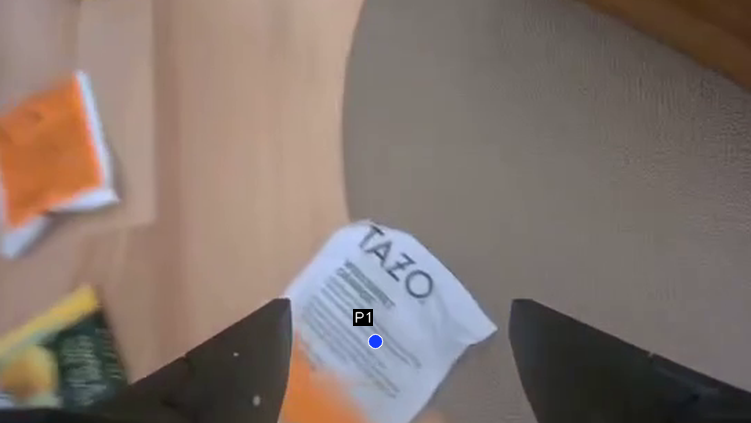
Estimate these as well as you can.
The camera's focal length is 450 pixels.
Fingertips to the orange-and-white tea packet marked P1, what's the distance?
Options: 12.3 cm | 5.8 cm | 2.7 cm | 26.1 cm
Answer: 5.8 cm
